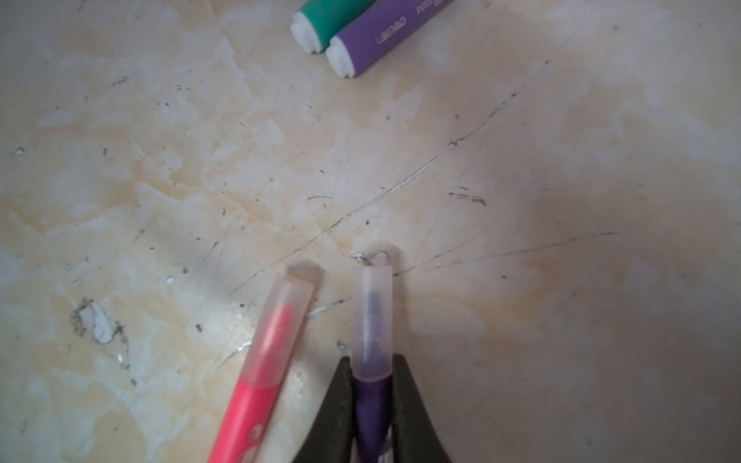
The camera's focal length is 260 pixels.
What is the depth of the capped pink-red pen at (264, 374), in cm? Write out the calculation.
Physical size ≈ 1.6 cm
Edges: (242, 366), (283, 381)
Size in the image = √((283 − 242)² + (381 − 366)²) = 44 px
Depth = focal length × physical size ÷ size in the image = 260 × 1.6 ÷ 44 = 9.5 cm
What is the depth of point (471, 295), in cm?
10.6
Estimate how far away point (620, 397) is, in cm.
10.1
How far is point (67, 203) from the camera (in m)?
0.11
